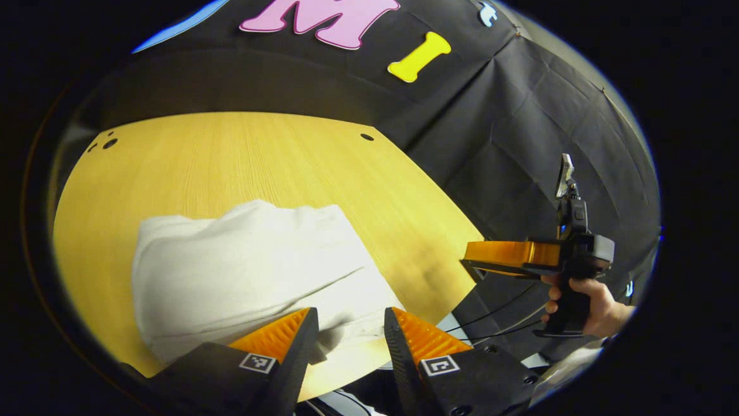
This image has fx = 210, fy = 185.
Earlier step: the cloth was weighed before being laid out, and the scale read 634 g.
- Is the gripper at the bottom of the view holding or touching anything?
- Possibly the white cloth
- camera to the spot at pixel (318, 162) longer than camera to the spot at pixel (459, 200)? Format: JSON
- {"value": false}
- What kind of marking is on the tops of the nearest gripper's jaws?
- Black-and-white square marker tags
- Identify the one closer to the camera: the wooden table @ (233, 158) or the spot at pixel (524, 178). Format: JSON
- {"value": "wooden table @ (233, 158)"}
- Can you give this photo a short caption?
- A gripper reaches toward a white cloth on a wooden table while a hand holds another gripper nearby.
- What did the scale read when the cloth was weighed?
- 634 g
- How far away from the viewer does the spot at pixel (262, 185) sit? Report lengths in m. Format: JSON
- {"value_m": 0.327}
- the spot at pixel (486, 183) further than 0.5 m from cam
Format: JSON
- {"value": true}
